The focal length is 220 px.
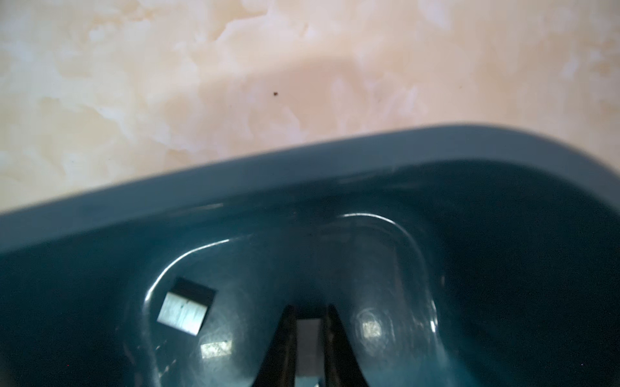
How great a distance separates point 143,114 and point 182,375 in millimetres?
108

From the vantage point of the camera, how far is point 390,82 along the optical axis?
0.102m

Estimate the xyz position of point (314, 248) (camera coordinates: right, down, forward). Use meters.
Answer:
(0.003, 0.023, 0.096)

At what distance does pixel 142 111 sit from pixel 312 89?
7.6 centimetres

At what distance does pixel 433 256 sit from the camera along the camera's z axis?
0.097 meters

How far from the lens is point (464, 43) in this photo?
0.104 meters

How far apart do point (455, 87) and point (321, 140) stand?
0.069 m

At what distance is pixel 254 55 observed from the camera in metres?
0.099

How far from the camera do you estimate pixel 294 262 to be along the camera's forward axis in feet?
0.314

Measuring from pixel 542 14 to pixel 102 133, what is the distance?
21.3 centimetres

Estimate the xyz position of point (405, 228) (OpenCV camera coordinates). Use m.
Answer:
(0.044, 0.015, 0.097)

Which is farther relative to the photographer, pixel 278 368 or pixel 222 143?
pixel 222 143

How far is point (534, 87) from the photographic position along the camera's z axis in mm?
106

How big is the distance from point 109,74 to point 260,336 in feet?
0.415

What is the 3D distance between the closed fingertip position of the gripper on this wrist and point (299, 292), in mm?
10

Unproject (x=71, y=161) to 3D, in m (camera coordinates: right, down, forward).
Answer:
(-0.103, -0.013, 0.095)

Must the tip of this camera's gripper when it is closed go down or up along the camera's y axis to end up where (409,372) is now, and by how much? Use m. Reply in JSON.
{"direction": "down", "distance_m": 0.026}

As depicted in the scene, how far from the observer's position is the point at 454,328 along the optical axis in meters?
0.097

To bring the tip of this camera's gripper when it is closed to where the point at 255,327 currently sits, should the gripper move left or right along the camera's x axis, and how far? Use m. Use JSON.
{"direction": "left", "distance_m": 0.022}

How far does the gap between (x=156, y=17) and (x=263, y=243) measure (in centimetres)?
10.5

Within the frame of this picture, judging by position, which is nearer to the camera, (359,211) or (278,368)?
(278,368)

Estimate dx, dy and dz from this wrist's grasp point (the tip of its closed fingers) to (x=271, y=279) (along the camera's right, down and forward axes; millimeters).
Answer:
(-15, -15, 1)

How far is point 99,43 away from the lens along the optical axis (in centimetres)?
9.5

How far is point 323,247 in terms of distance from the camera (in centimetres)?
9.6
